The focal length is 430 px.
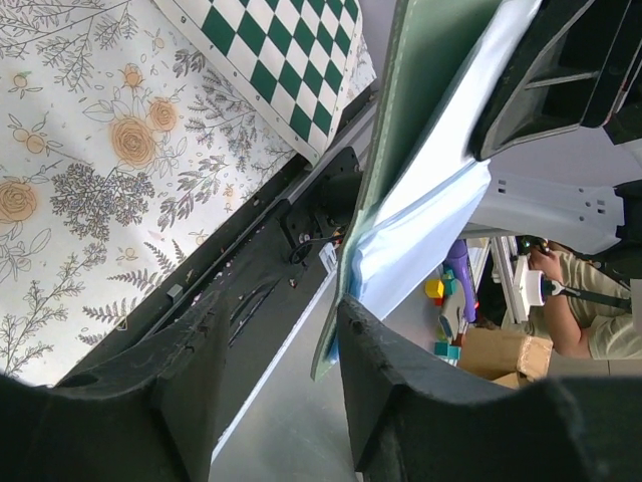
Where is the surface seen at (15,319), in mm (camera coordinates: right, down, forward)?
(-197, 51, 261)

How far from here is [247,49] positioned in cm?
46.5

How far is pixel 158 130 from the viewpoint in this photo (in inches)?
14.32

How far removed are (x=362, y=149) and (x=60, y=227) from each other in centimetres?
47.4

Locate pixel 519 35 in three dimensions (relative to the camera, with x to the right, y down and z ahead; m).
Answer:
(0.072, -0.075, 0.164)

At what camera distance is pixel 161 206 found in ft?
1.183

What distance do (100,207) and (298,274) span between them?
9.75 inches

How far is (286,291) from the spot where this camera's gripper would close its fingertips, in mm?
342

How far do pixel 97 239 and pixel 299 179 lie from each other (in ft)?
0.892

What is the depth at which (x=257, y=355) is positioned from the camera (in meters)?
0.441

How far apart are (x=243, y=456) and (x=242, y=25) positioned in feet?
1.465

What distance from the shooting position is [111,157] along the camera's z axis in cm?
32.5

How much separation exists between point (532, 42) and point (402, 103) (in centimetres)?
8.3

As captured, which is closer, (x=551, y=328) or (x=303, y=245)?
(x=303, y=245)

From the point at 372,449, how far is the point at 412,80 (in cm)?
8.8

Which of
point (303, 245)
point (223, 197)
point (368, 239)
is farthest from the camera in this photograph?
point (303, 245)

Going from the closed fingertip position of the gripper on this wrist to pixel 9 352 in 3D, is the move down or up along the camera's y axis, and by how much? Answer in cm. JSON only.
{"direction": "down", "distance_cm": 5.1}

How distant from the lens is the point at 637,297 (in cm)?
98.6

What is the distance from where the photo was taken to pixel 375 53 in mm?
736

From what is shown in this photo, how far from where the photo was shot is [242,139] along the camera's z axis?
1.475 ft

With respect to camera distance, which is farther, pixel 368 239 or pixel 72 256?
pixel 72 256

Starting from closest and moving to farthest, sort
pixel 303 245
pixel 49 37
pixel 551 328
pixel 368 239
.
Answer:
pixel 368 239
pixel 49 37
pixel 303 245
pixel 551 328

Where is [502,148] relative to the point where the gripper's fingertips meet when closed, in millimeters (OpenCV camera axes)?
(87, -58, 32)

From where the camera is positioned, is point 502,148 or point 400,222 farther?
point 502,148

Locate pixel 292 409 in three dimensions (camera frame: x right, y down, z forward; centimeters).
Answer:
(-3.3, 19.0, 48.5)

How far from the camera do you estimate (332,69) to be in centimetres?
61.1

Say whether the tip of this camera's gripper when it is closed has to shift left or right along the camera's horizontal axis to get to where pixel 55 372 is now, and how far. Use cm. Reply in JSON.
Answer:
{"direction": "left", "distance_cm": 16.8}
